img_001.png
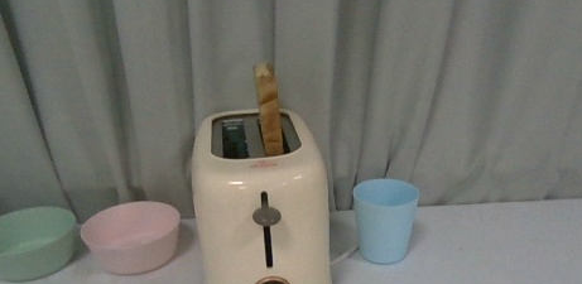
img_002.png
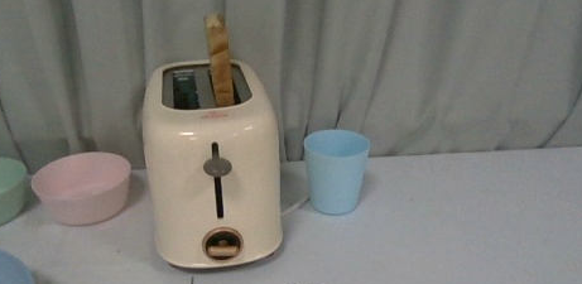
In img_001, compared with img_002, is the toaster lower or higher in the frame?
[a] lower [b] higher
a
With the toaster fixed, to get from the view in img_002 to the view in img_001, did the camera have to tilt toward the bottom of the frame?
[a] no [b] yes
a
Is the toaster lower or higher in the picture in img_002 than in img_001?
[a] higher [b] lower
a
